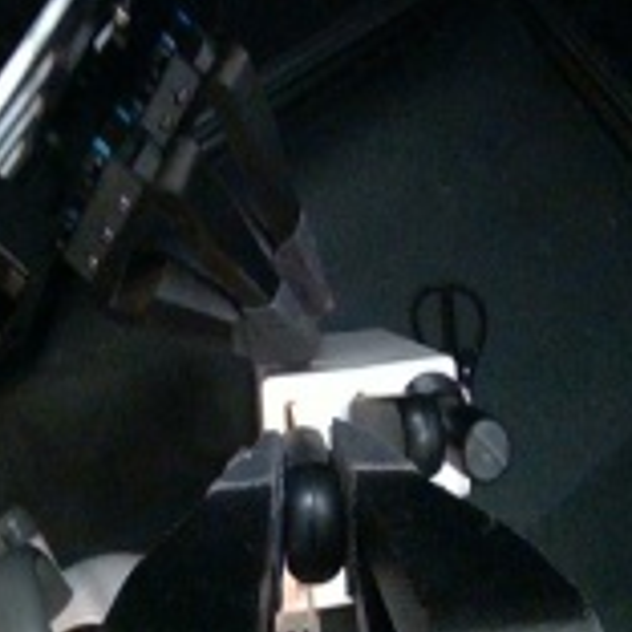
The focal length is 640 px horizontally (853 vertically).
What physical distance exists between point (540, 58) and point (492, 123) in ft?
0.218

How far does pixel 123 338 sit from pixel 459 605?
0.344 meters

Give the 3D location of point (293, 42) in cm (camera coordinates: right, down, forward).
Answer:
(-1.8, -15.7, 50.1)

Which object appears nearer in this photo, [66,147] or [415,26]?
[66,147]

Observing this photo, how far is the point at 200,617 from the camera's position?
0.248 feet

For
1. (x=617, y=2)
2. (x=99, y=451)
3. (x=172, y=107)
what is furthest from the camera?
(x=617, y=2)

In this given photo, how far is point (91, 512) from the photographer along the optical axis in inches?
13.60

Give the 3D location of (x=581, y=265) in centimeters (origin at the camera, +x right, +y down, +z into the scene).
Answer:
(17.0, -2.4, 42.0)

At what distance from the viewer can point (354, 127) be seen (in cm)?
46.7

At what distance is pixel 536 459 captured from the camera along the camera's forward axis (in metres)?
0.364

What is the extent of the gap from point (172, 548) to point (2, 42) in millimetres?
144

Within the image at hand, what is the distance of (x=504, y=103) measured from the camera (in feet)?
1.571

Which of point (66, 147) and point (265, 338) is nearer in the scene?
point (66, 147)

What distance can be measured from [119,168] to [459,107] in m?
0.343

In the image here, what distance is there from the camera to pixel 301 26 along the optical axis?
0.509 m

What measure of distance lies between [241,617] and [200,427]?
29.9 cm

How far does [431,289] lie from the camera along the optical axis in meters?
0.409

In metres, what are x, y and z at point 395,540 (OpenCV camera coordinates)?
(0.011, 0.024, 0.091)

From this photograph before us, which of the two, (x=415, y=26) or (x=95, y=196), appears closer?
(x=95, y=196)

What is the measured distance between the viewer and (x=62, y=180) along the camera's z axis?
18.2 cm

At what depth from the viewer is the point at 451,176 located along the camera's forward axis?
0.449 m

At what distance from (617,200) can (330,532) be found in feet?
1.287

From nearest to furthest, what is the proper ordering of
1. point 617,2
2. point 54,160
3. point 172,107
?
point 54,160
point 172,107
point 617,2
